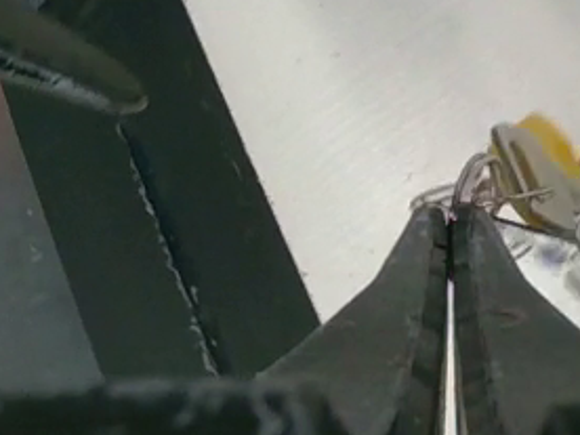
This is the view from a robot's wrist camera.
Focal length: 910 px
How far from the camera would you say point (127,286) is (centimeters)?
Approx. 48.4 centimeters

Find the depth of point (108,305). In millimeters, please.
Approx. 491 millimeters

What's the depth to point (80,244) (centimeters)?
Approx. 50.1 centimeters

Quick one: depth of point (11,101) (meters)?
Approx. 0.530 meters

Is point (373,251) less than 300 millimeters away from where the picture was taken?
No

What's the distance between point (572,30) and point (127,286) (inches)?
Approx. 10.1 inches

